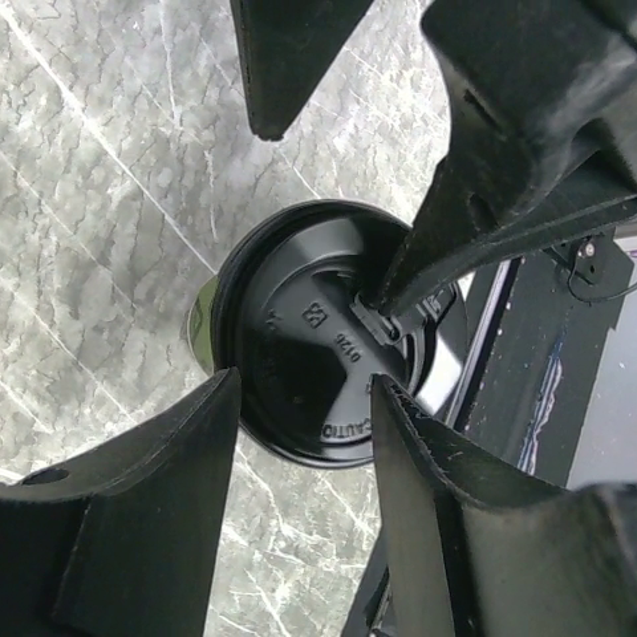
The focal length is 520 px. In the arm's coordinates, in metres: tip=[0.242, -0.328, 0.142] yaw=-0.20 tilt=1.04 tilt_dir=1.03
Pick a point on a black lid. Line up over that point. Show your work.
Black lid: at (287, 325)
Where the gripper would land: (289, 382)
Error right in the image ~ -0.001 m
Error up in the image ~ 0.017 m
Image right, in the arm's axes = (cos(yaw), sin(yaw)) = (cos(-0.20), sin(-0.20)) = (0.980, -0.199)
Image up, in the arm's axes = (-sin(yaw), cos(yaw)) = (0.199, 0.980)
Move = error right * image right + error up * image up = -0.001 * (0.980, -0.199) + 0.017 * (0.199, 0.980) = (0.002, 0.017) m
Target = tip + move = (0.242, -0.328) + (0.002, 0.017) = (0.244, -0.311) m
Distance to move = sqrt(0.002**2 + 0.017**2) = 0.017 m
Lined up before the move (within 0.02 m)? 0.017 < 0.02, so yes
